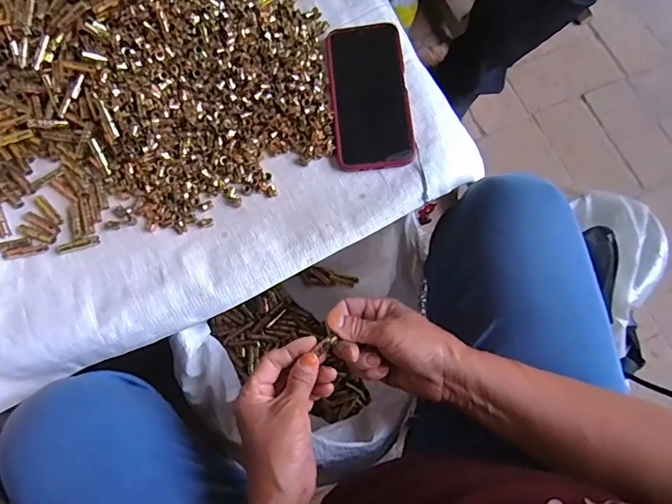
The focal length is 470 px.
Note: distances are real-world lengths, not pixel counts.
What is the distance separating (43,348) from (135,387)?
0.095 meters

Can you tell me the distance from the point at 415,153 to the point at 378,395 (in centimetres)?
26.3

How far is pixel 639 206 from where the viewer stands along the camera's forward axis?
0.774 meters

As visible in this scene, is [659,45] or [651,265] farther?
[659,45]

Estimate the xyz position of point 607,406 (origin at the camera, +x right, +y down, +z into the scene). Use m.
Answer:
(0.198, 0.111, 0.361)

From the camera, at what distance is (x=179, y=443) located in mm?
442

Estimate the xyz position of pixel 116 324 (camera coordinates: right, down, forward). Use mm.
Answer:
(-210, 68, 445)

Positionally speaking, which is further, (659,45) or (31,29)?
(659,45)

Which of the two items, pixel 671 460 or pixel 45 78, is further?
pixel 45 78

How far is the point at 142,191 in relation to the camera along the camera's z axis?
465 mm

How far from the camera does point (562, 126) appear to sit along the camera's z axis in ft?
3.088

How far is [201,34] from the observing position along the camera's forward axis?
1.511 ft

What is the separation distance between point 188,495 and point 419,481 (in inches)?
7.57

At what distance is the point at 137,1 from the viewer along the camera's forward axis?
0.445 m

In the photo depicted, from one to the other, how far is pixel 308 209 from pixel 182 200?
12.8cm

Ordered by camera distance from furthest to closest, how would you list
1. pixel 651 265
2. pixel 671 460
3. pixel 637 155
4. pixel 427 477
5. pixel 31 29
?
pixel 637 155 > pixel 651 265 > pixel 31 29 > pixel 427 477 > pixel 671 460

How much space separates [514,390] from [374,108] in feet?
0.957

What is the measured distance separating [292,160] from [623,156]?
2.541 feet

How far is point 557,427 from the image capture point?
14.45 inches

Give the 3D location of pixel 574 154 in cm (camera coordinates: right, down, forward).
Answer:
(47.3, -19.8, 94.0)

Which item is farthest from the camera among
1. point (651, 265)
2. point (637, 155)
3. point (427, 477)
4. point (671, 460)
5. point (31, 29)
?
point (637, 155)

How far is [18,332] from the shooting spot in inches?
17.12

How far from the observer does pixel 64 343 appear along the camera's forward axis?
1.444ft
